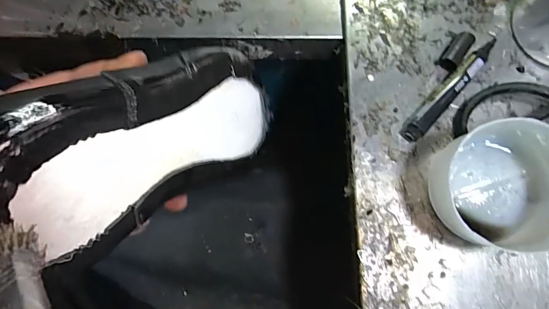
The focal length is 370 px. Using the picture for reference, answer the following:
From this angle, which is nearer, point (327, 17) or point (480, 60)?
point (480, 60)

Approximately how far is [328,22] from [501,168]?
205mm

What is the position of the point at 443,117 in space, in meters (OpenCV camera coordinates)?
(0.151, -0.033, 0.329)

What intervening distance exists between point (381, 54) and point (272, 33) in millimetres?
106

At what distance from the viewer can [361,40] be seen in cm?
35.1

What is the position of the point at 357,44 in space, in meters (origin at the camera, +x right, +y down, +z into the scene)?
(0.079, -0.105, 0.349)

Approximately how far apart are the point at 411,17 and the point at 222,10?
184 mm

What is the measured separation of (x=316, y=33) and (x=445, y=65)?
0.12 m

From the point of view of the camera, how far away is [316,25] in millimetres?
362

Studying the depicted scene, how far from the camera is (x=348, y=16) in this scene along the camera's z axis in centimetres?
35.8

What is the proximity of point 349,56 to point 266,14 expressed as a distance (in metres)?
0.09

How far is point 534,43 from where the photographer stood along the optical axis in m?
0.34

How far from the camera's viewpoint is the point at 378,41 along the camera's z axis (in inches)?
13.84

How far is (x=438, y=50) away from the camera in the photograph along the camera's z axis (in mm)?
347

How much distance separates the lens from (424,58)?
0.35 meters

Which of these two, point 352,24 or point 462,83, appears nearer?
point 462,83

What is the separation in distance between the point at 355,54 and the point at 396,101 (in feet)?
0.19

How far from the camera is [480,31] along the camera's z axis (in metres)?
0.35

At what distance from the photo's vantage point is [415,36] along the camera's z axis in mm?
351

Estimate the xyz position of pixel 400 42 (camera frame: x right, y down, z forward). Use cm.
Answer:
(12.0, -10.7, 35.1)
